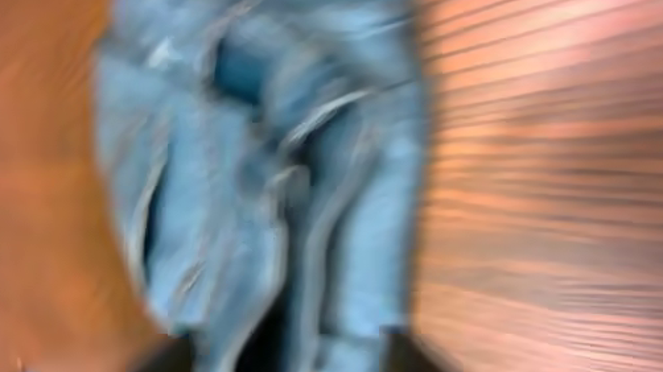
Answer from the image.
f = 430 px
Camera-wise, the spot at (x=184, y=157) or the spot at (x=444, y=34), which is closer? The spot at (x=444, y=34)
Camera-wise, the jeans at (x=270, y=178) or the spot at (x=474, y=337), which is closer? The jeans at (x=270, y=178)
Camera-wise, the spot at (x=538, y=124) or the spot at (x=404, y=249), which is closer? The spot at (x=538, y=124)
